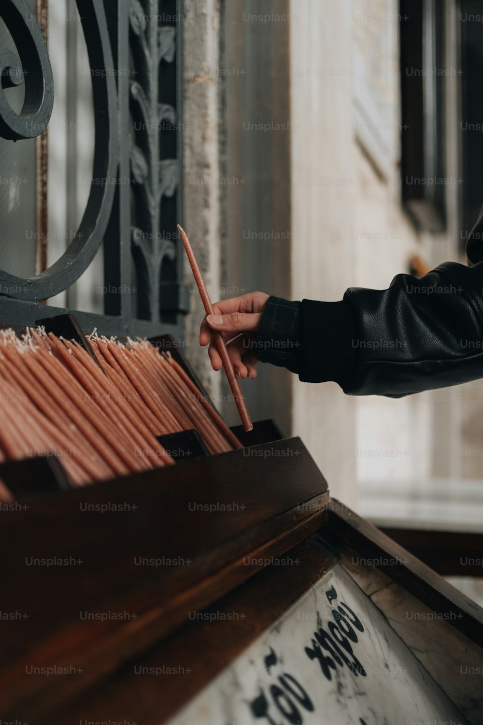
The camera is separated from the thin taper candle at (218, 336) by 38 inches.
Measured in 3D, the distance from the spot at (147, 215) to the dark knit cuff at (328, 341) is 15 inches.
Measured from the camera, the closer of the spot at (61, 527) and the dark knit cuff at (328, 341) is the spot at (61, 527).
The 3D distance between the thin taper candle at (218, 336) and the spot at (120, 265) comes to 10 inches.
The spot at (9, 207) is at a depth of 44 inches.
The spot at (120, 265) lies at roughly 46 inches from the camera.
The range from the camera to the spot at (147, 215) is 49 inches.
